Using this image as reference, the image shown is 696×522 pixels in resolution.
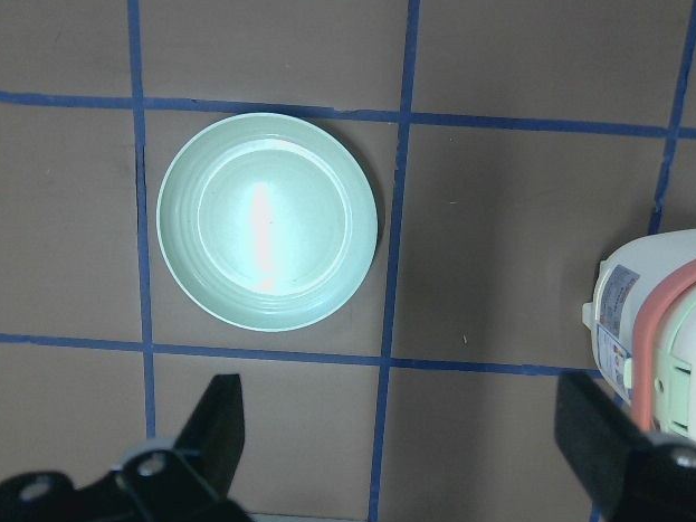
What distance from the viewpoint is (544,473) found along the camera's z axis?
0.53 metres

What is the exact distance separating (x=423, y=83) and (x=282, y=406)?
0.34 metres

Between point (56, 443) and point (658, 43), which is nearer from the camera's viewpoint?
point (658, 43)

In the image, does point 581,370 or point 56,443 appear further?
point 56,443

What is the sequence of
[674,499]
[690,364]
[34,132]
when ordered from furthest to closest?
[34,132]
[690,364]
[674,499]

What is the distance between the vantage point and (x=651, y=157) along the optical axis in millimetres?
471

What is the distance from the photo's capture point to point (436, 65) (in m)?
0.46

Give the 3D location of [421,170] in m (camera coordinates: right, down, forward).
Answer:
(0.069, -0.084, 0.480)

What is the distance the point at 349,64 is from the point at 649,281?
0.31 m

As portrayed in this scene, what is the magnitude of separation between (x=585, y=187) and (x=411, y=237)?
16.8cm

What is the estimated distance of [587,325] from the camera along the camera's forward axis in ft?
1.61

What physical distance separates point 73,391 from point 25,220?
179 mm

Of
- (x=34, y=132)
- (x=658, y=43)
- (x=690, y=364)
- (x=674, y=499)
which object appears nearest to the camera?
(x=674, y=499)

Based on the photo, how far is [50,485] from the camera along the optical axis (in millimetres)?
100

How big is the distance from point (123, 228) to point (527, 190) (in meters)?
0.39

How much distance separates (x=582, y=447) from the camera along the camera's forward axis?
13.0cm

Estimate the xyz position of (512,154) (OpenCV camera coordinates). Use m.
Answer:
(0.152, -0.098, 0.475)

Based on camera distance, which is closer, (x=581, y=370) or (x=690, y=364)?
(x=690, y=364)

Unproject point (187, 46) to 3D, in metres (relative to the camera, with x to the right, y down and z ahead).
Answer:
(-0.145, -0.194, 0.468)

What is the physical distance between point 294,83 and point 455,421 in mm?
366

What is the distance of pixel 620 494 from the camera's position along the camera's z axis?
109 mm

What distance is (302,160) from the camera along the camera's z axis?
0.48 meters

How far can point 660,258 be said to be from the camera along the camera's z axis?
396 mm
